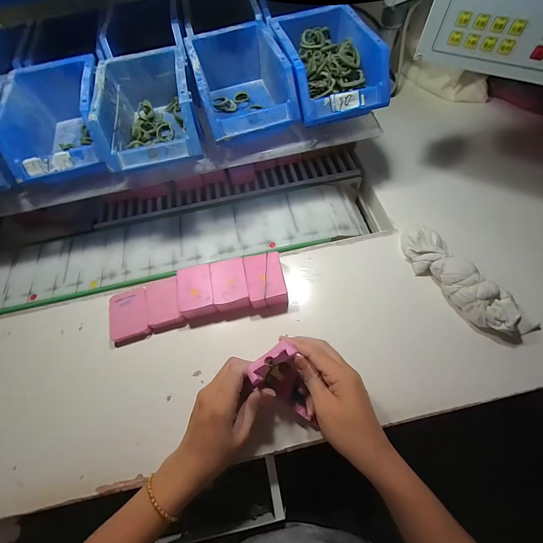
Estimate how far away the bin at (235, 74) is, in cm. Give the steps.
Edge pixels: (230, 27), (259, 135)
Physical size ≈ 16.4 cm
Size in pixels = √((259 - 230)² + (135 - 27)²) = 112 px
Focal length ≈ 270 px
Distance from the camera = focal length · physical size / size in pixels = 270 · 16.4 / 112 = 39.5 cm
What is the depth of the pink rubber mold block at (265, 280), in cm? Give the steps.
Edge pixels: (261, 254), (270, 307)
Physical size ≈ 7.8 cm
Size in pixels = √((270 - 261)² + (307 - 254)²) = 54 px
Distance from the camera = focal length · physical size / size in pixels = 270 · 7.8 / 54 = 39.0 cm
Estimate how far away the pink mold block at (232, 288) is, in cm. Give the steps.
Edge pixels: (224, 260), (233, 310)
Physical size ≈ 7.3 cm
Size in pixels = √((233 - 224)² + (310 - 260)²) = 51 px
Distance from the camera = focal length · physical size / size in pixels = 270 · 7.3 / 51 = 38.6 cm
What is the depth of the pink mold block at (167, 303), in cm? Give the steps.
Edge pixels: (158, 280), (167, 327)
Physical size ≈ 7.1 cm
Size in pixels = √((167 - 158)² + (327 - 280)²) = 48 px
Distance from the camera = focal length · physical size / size in pixels = 270 · 7.1 / 48 = 39.9 cm
